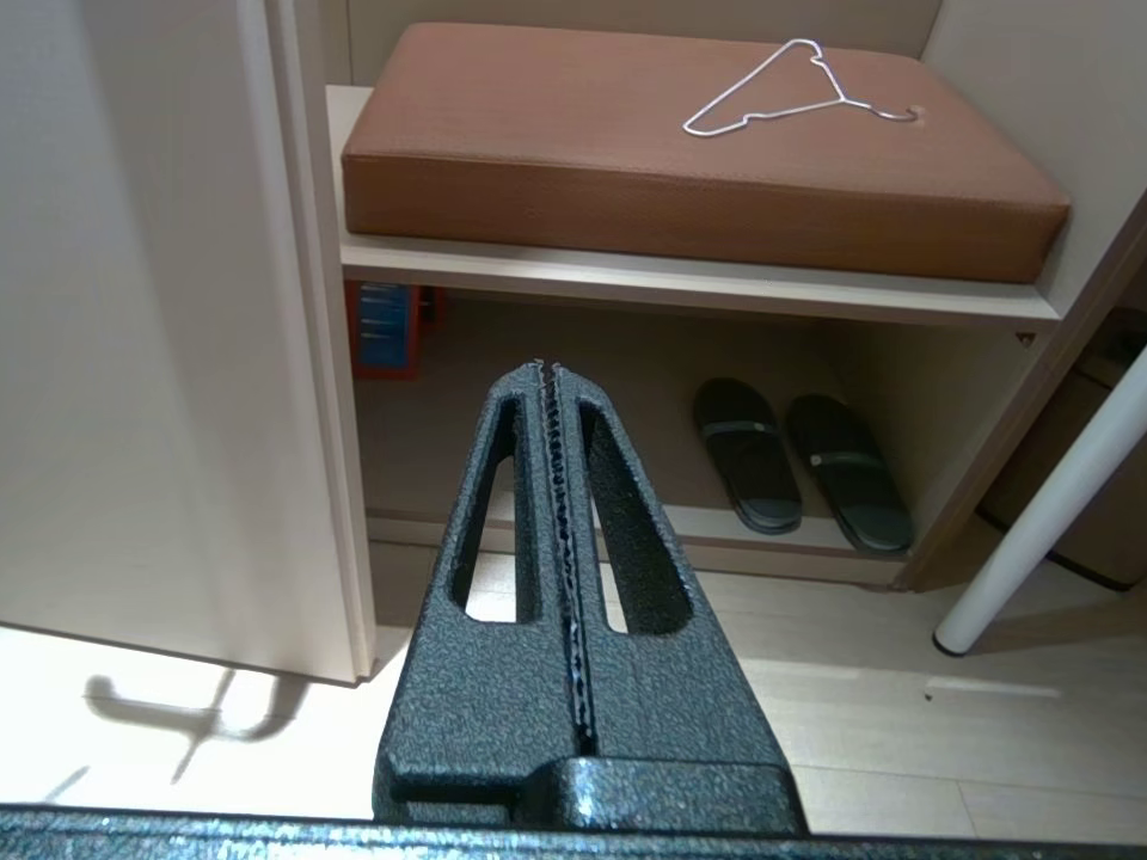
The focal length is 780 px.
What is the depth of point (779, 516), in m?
0.961
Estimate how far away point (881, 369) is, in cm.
103.8
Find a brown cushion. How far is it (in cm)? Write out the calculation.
Pixel: (521, 147)
Edges: (357, 122), (1044, 174)
Apparent size = sqrt((1044 - 357)^2 + (174 - 122)^2) = 689 px
True size ≈ 65.6 cm
Distance from the camera = focal length * true size / apparent size = 780 * 65.6 / 689 = 74.3 cm
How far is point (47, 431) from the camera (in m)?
0.679
